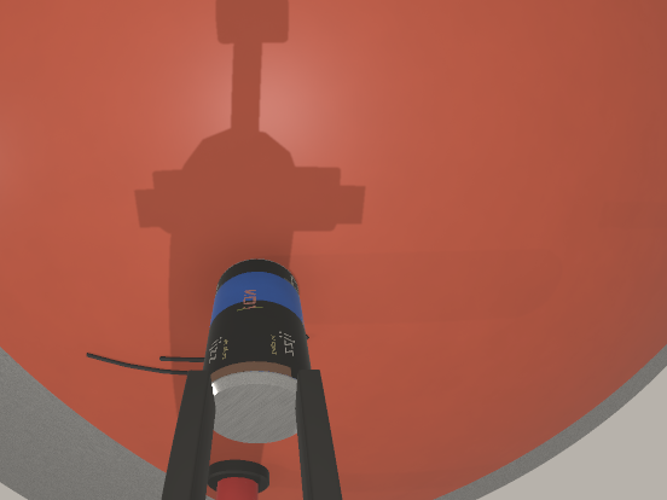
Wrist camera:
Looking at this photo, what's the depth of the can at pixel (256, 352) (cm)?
17.4
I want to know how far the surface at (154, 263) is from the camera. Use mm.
249
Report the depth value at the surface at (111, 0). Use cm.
15.5
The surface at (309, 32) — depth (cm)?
19.6
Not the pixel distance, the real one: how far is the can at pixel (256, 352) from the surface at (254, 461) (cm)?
33.5
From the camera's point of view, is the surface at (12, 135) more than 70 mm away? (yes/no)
Yes
